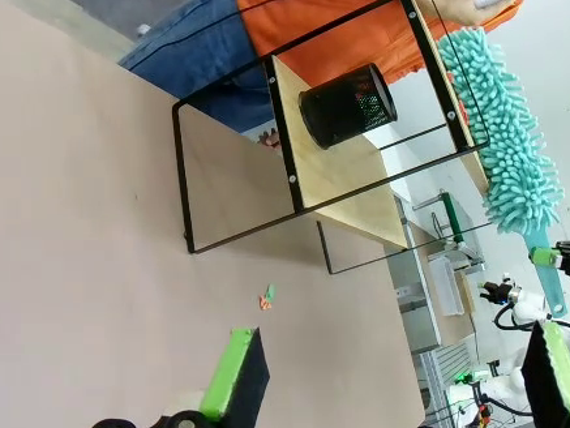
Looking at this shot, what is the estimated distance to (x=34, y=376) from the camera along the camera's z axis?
0.34m

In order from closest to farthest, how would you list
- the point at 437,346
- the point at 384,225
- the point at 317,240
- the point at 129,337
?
the point at 129,337
the point at 384,225
the point at 317,240
the point at 437,346

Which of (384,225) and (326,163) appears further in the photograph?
(384,225)

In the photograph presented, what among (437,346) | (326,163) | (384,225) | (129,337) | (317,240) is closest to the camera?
(129,337)

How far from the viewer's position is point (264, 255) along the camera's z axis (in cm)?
76.2

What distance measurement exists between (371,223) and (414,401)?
2.326 feet

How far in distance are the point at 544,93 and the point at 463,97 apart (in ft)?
12.25

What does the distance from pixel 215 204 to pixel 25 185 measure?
0.32 meters

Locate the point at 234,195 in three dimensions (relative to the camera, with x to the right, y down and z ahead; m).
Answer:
(-0.082, -0.030, 0.749)

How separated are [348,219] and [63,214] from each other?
13.92 inches

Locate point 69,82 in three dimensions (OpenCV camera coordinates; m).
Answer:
(-0.256, -0.153, 0.504)

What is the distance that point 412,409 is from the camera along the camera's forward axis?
44.29 inches

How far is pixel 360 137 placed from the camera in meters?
0.81

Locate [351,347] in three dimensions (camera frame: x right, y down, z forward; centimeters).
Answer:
(13.3, 27.5, 93.2)

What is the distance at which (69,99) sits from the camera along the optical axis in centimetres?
49.6

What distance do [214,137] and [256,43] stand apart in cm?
22.3

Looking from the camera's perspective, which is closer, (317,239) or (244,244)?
(244,244)

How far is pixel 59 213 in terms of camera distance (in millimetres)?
435

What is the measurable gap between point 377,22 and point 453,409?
1944 millimetres

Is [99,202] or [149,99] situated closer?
[99,202]

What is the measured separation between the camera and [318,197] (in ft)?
1.80

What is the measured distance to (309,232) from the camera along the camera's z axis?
3.126 feet

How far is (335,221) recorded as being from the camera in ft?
1.91
